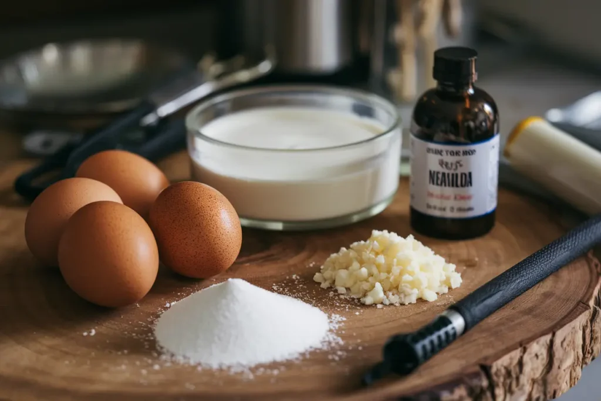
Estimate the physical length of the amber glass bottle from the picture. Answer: roughly 10.2cm
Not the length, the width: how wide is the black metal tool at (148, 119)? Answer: roughly 3.7cm
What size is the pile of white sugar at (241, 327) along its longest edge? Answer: roughly 8.5cm
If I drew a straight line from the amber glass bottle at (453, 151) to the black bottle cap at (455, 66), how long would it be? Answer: roughly 4.6cm
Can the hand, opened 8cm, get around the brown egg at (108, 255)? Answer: yes
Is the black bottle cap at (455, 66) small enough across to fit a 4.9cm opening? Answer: yes
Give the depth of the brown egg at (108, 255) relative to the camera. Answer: roughly 56.8cm
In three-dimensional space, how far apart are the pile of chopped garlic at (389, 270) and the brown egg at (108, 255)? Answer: roughly 14.0cm
